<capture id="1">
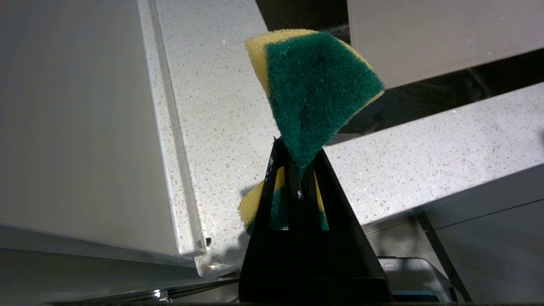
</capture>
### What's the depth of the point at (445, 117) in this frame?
It's 0.345m away.

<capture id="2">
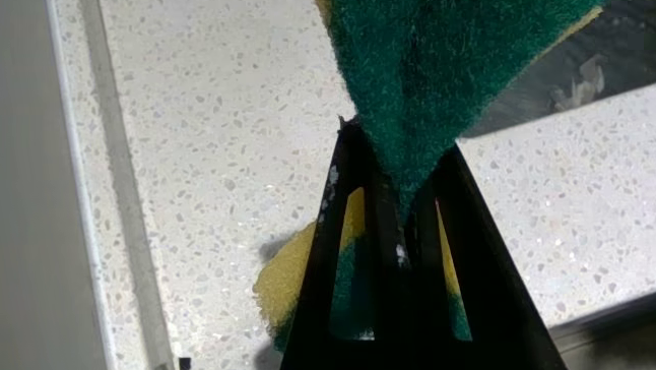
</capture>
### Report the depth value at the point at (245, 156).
0.339m from the camera.

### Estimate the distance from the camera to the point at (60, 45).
It's roughly 0.313m from the lens.

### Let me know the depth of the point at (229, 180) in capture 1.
Looks like 0.324m.

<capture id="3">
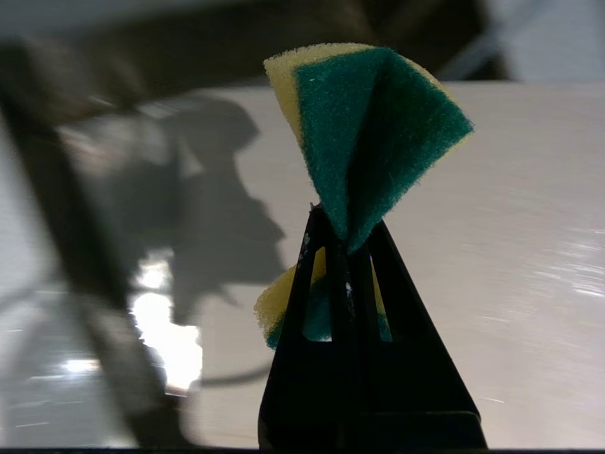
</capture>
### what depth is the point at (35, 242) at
Estimated at 0.325m.

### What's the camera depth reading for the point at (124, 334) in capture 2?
0.271m.

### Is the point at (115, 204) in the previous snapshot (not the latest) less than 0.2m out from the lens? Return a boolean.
false

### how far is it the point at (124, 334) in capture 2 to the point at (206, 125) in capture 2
~0.120m

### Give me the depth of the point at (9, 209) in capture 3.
The depth is 0.321m.

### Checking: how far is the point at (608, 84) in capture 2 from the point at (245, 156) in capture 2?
That's roughly 0.403m.

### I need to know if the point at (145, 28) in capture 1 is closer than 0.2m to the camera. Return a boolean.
false

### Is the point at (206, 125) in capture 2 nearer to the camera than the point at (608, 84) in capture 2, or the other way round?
That would be the point at (206, 125) in capture 2.

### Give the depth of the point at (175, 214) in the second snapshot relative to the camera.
Its depth is about 0.327m.

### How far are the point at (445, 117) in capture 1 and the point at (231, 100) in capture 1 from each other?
0.275m or so.

